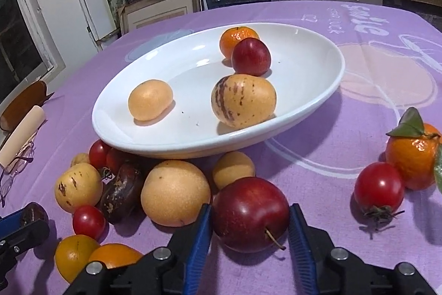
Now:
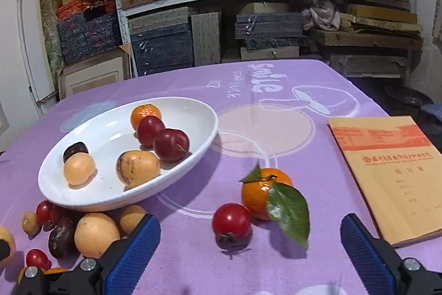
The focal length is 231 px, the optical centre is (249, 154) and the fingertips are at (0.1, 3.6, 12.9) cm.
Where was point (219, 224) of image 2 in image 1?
[369, 191]
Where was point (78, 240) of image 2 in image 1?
[147, 201]
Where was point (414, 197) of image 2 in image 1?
out of view
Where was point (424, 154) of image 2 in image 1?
out of view
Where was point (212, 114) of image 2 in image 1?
[332, 46]
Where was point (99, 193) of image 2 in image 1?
[179, 133]
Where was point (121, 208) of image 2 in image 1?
[215, 155]
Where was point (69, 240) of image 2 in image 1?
[133, 198]
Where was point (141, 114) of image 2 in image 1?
[235, 37]
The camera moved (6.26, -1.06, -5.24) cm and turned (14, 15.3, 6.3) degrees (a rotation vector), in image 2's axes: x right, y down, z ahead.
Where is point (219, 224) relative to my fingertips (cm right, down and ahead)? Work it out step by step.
Same point in image 1: (369, 191)
Lens distortion: too large to triangulate
Depth ≈ 17.0 cm
Right of the camera ≈ -2.3 cm
Down from the camera ≈ 5.4 cm
From the fingertips = (right, down, depth) - fingertips = (-2.3, 5.4, 17.0) - (0.1, 3.6, 12.9) = (-2.4, 1.8, 4.1) cm
Would closing now pinch that exact spot? no
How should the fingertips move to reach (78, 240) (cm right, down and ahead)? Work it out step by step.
Same point in image 1: (147, 201)
Lens distortion: too large to triangulate
Depth ≈ 15.2 cm
Right of the camera ≈ -15.3 cm
Down from the camera ≈ 7.7 cm
From the fingertips = (right, down, depth) - fingertips = (-15.3, 7.7, 15.2) - (0.1, 3.6, 12.9) = (-15.4, 4.1, 2.3) cm
Would closing now pinch that exact spot? no
